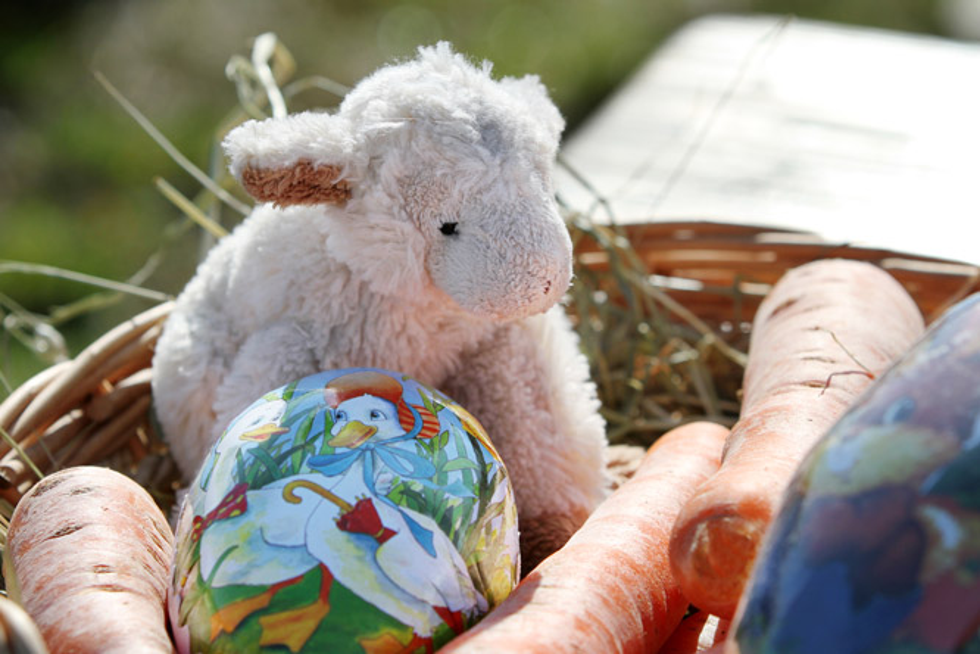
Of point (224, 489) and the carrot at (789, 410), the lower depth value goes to point (224, 489).
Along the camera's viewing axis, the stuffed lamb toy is four hundred eighty-four millimetres out.
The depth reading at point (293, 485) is four hundred thirty-four millimetres.
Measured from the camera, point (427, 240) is four hundred eighty-two millimetres away.
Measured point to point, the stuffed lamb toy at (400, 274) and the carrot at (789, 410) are one hundred twenty-five millimetres apart.
